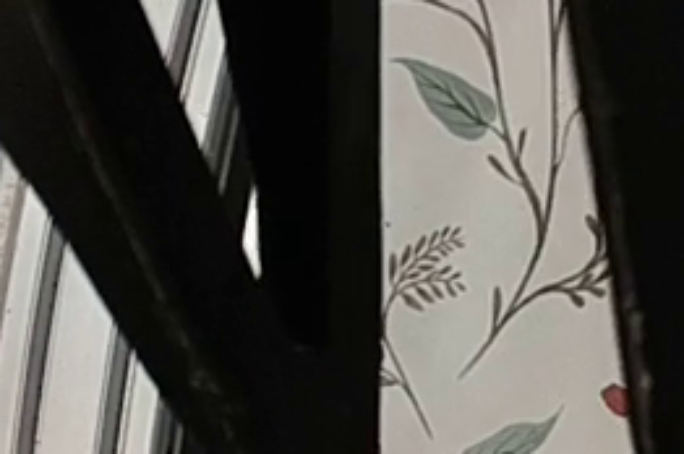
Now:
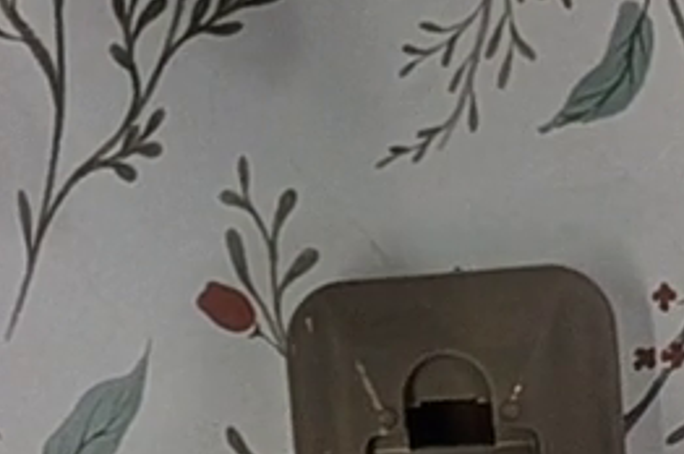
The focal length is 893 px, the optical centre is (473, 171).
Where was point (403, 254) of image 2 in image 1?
out of view
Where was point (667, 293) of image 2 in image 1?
out of view
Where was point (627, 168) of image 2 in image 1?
out of view
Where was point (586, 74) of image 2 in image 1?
out of view
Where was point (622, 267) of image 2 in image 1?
out of view
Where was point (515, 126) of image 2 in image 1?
out of view
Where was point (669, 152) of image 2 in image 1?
out of view
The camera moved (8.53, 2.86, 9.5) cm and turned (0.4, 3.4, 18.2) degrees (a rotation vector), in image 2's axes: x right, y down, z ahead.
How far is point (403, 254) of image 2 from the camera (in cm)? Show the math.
Same point in image 1: out of view, so can't triangulate
Depth by eye ≈ 14.5 cm
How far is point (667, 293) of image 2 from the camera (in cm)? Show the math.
Same point in image 1: out of view, so can't triangulate
Depth by eye ≈ 14.2 cm
